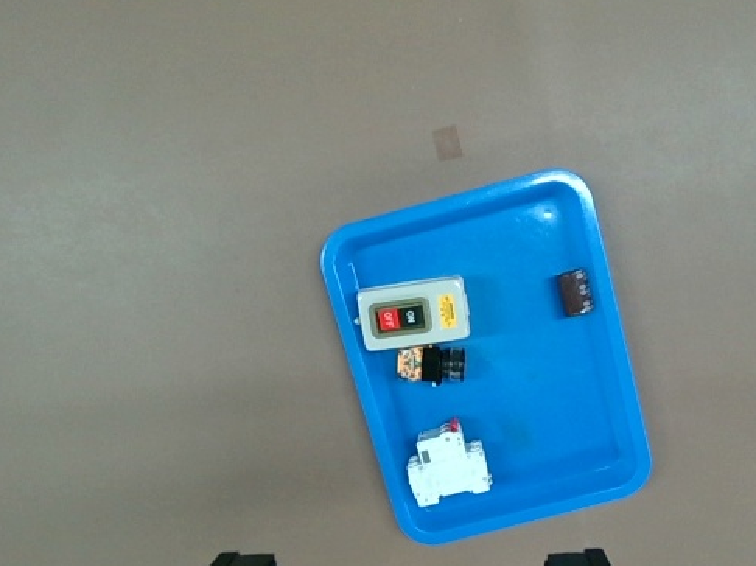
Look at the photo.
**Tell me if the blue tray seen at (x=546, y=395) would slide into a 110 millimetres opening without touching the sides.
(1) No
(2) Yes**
(1)

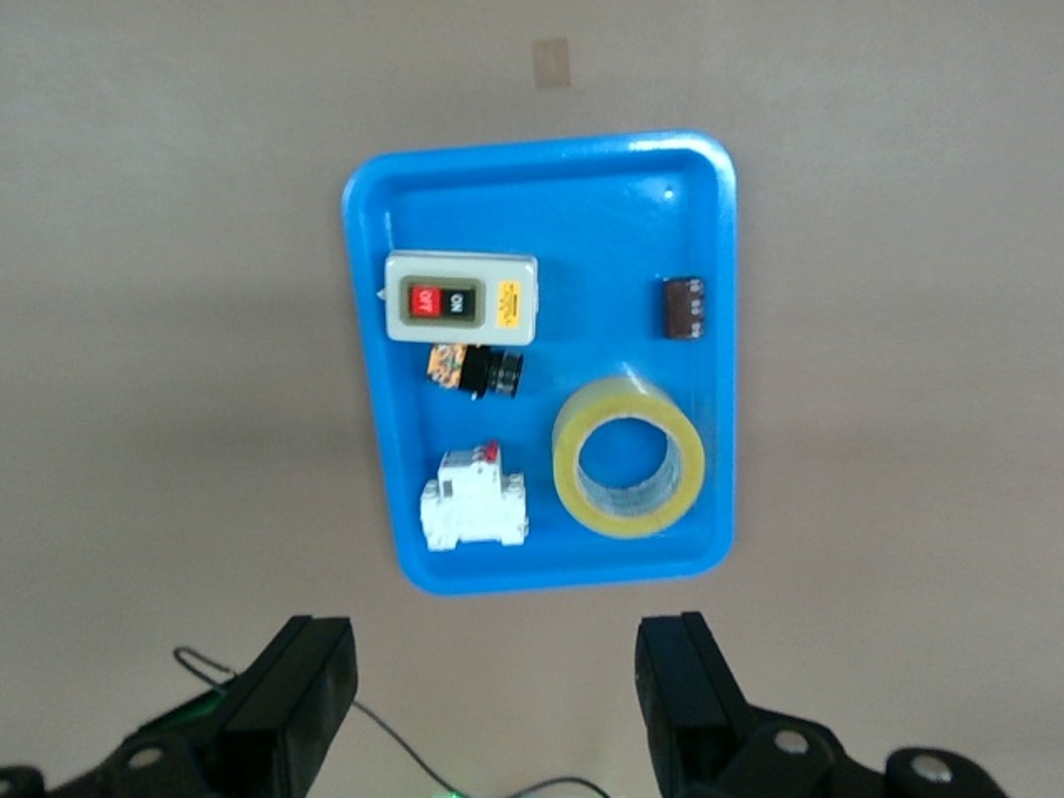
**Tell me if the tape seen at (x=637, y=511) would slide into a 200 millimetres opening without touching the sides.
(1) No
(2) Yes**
(2)

